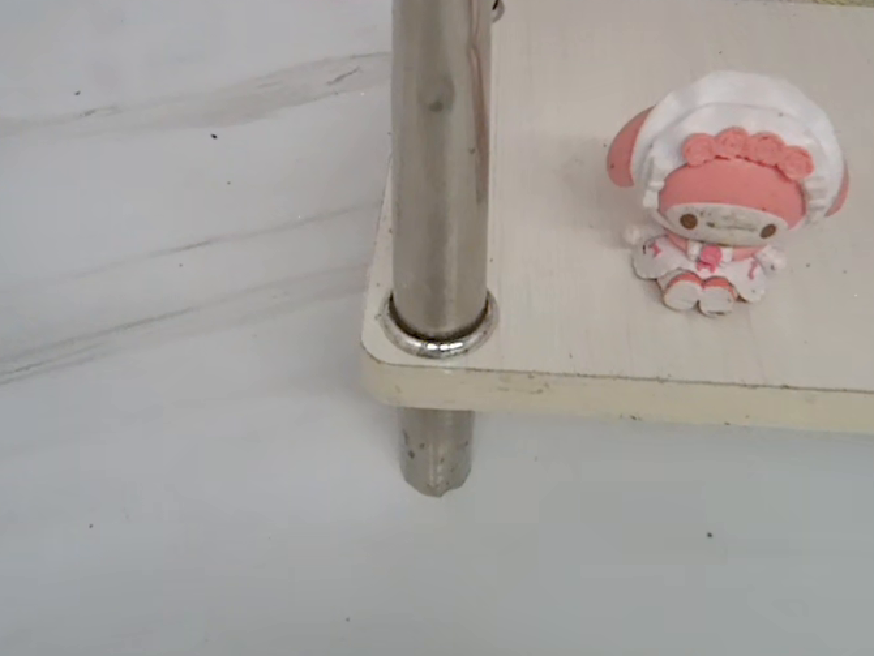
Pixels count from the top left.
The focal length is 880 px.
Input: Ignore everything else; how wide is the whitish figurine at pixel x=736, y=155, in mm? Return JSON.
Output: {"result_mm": 45}
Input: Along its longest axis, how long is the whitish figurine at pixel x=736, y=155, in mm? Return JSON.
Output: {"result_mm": 64}
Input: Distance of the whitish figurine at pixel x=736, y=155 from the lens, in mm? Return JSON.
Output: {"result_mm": 208}
